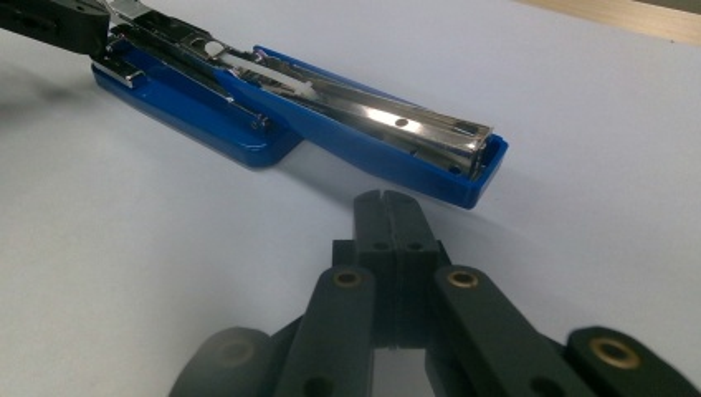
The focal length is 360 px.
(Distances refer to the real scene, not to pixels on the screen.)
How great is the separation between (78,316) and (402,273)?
11.1cm

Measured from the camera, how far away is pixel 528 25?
0.730 ft

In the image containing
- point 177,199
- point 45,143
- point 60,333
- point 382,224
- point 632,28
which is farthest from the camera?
point 632,28

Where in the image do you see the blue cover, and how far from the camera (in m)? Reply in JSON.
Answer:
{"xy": [472, 177], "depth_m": 0.106}

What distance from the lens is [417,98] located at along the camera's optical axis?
18.3 cm

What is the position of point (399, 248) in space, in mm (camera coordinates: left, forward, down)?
(-10, 76, 11)

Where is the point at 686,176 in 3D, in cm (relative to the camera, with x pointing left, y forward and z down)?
(-13.8, 14.6, -0.9)

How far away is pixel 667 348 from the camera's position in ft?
0.35

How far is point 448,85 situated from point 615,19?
0.608 feet

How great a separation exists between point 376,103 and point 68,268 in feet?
0.41

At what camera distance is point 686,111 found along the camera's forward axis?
0.17 m

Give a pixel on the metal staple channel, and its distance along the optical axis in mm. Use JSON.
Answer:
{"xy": [389, 111], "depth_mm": 119}

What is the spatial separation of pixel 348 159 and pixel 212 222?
0.06 metres

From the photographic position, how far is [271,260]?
5.04 inches

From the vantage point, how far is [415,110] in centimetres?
11.7

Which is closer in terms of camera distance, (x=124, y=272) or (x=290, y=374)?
(x=290, y=374)

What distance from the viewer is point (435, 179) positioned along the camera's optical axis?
0.11 m

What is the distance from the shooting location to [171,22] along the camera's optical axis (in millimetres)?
172

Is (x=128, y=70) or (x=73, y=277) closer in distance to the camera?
(x=73, y=277)
